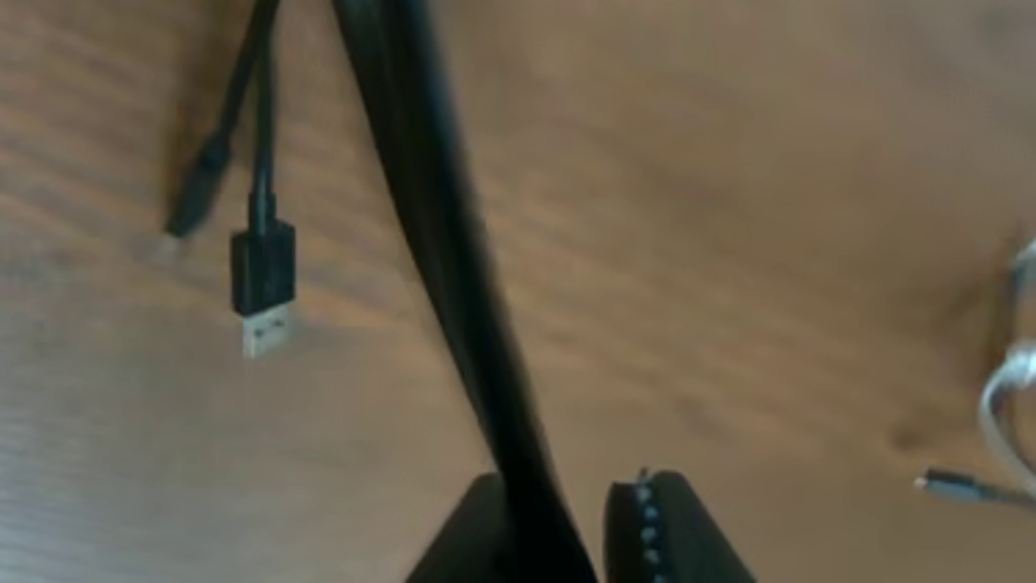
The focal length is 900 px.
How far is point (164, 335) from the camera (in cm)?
27.4
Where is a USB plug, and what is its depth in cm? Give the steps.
Position in the image: (263, 247)
Edge pixels: (263, 225), (263, 352)
Size in pixels = 352 − 225 = 127 px
Real size ≈ 4.1 cm
Distance from the camera = focal length × real size / size in pixels = 900 × 4.1 / 127 = 29.1 cm
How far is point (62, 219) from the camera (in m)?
0.262
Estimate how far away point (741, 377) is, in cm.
38.5
